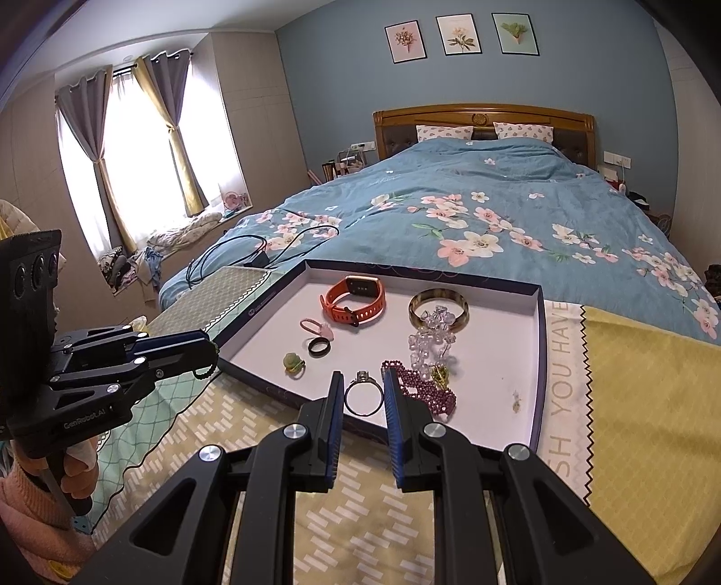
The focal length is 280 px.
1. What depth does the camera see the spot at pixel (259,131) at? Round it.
208 centimetres.
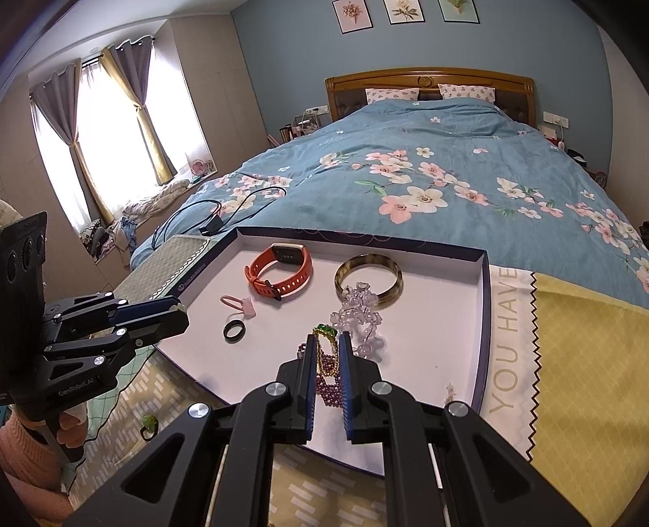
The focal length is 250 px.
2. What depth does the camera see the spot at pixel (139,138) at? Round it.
161 centimetres.
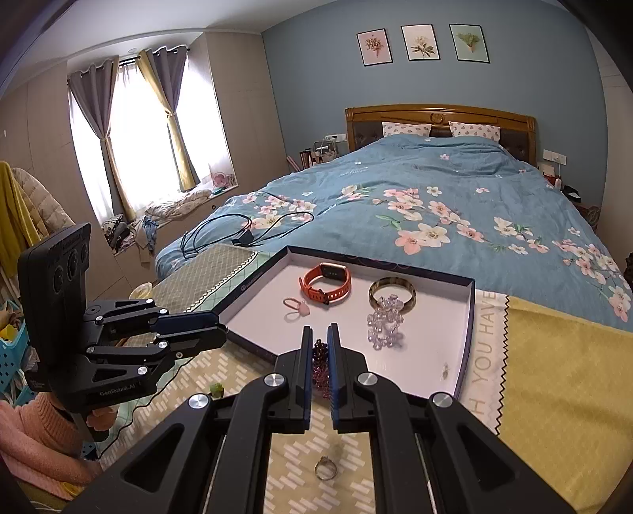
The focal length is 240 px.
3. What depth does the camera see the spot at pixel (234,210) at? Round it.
101 centimetres.
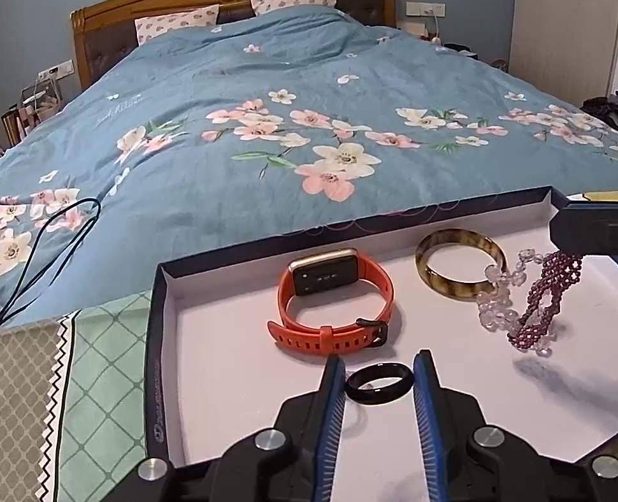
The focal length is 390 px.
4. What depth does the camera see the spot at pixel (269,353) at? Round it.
21 centimetres.
